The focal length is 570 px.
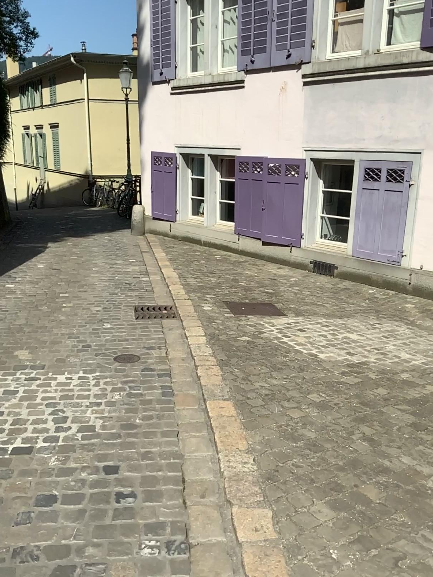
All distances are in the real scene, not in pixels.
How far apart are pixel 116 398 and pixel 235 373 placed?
79 cm

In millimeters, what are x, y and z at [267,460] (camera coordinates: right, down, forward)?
(233, 776, 2585)

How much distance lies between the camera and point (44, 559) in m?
1.93

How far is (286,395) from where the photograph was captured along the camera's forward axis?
335 centimetres

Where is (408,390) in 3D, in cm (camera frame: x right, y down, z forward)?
(120, 64, 361)

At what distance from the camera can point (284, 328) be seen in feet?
15.8

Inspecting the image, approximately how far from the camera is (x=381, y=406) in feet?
10.9

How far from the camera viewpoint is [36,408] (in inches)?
122

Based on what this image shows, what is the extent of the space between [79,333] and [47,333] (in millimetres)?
257

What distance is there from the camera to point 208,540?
2.07m

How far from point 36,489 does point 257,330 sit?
2649 millimetres

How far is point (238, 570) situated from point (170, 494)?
50 centimetres

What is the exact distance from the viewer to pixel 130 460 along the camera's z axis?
2595 millimetres

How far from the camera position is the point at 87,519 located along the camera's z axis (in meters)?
2.16

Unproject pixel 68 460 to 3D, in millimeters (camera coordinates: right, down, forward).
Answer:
(-669, 778, 2576)

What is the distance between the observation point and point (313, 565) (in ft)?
6.27

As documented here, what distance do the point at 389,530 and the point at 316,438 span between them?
72cm

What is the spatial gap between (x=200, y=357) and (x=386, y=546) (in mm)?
2137
